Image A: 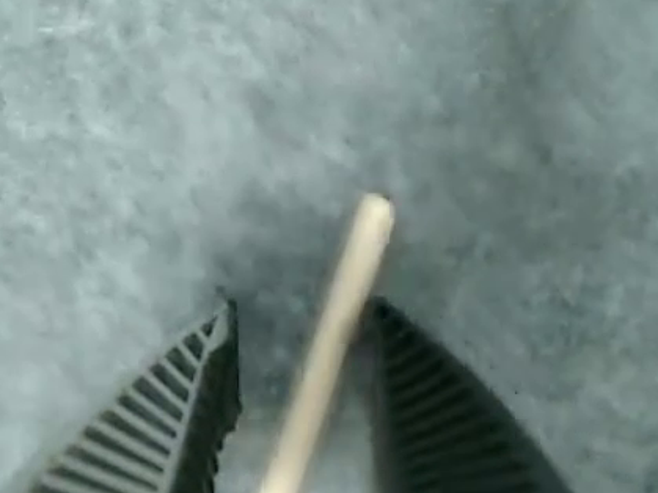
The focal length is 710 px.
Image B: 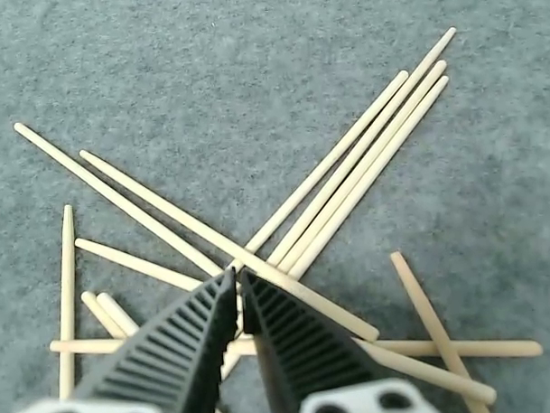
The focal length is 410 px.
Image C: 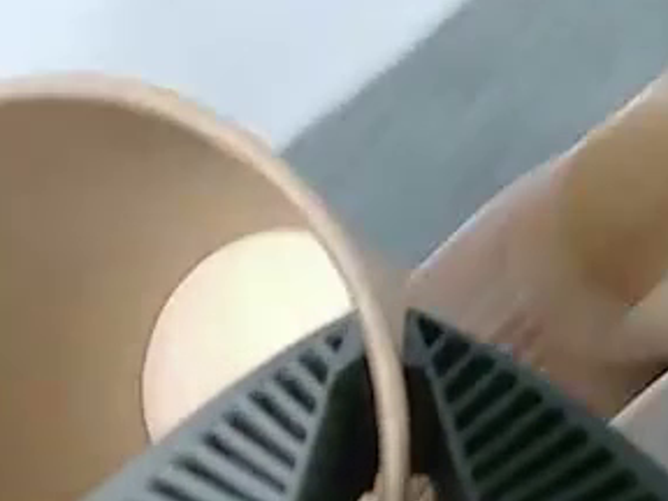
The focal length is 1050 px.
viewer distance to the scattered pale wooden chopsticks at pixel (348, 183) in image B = 7 in
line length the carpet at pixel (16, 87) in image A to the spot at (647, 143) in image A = 4 in
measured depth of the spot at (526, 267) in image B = 7 in
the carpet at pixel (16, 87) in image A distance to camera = 5 in
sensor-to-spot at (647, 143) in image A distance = 5 in
